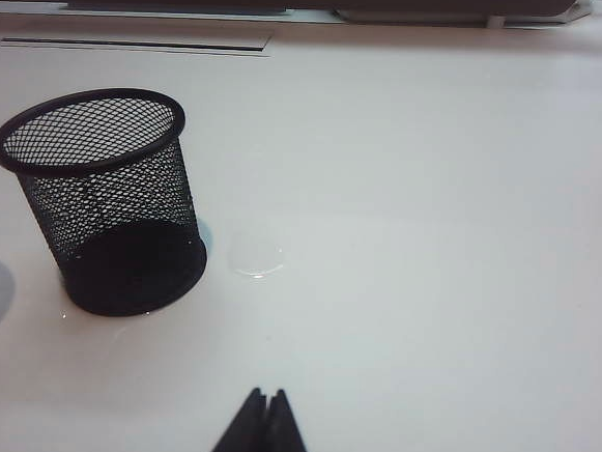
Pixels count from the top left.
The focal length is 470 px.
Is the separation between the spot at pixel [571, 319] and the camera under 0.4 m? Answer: yes
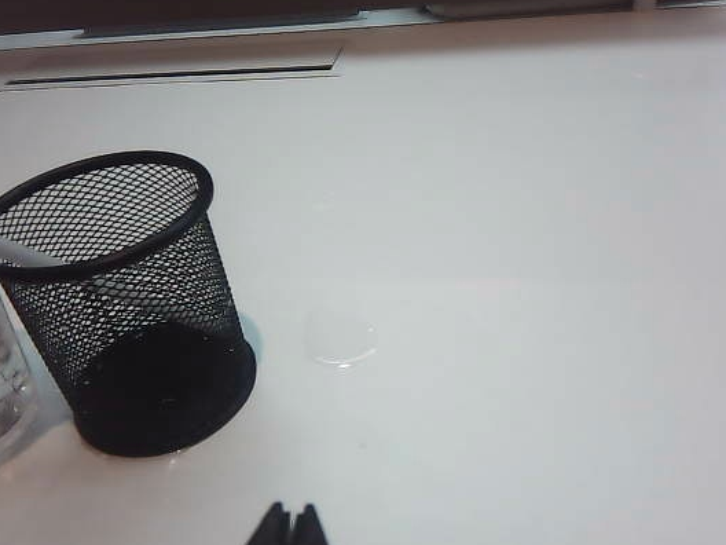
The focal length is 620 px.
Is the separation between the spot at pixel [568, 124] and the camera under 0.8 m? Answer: yes
